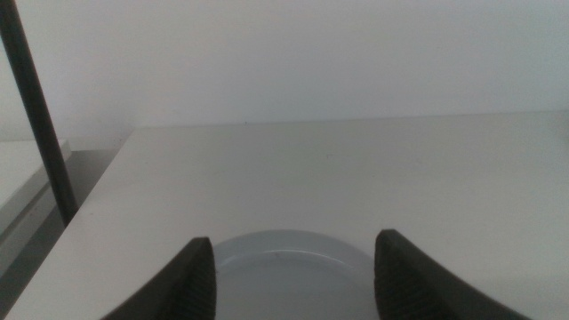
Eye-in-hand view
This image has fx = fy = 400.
The axial distance from the jaws to the grey bowl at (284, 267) is 19.8 cm.
Straight-line range from the fingertips to the dark upright pole: 38.0 cm.
To face the grey bowl head-on, the hand should translate 0.3 cm left and 14.3 cm down.
